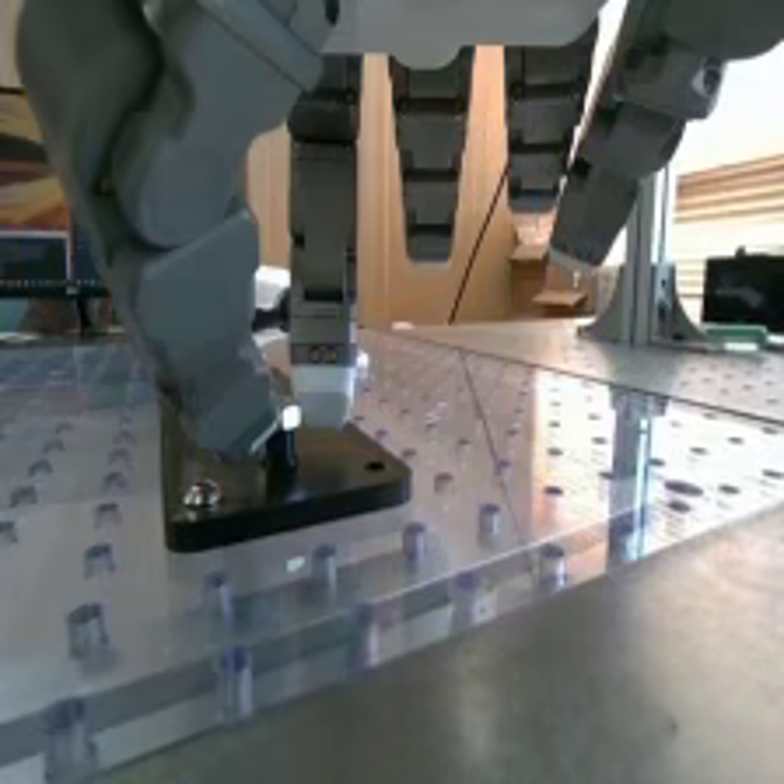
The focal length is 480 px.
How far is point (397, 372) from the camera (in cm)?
33.5
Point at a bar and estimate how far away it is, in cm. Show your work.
Position in the image: (344, 495)
Opposite edges: (162, 477), (407, 477)
Apparent span = 407 − 162 = 245 px
Actual span ≈ 7.0 cm
Depth = focal length × actual span ÷ apparent span = 480 × 7.0 ÷ 245 = 13.7 cm
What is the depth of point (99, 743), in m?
0.070
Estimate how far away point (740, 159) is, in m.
2.263
